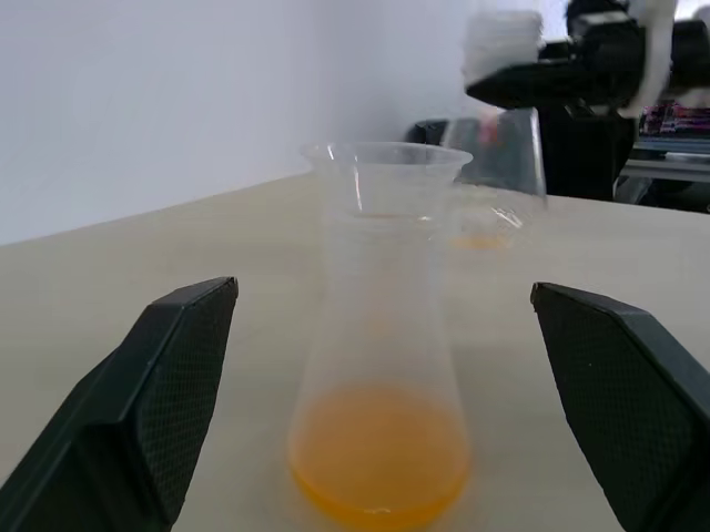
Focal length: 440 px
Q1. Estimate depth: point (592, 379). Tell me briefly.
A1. The camera is 7.7 cm from point (592, 379).

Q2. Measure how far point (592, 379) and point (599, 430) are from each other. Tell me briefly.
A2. They're about 0.9 cm apart.

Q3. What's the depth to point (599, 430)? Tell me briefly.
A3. That's 7.5 cm.

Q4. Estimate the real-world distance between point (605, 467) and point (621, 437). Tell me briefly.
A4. 0.8 cm

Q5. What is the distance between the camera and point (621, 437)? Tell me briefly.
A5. About 6.9 cm.

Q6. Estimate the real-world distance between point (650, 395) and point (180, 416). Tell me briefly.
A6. I get 7.1 cm.

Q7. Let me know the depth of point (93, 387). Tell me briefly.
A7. Close to 5.9 cm.

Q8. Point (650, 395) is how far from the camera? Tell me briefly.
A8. 6.3 cm or so.

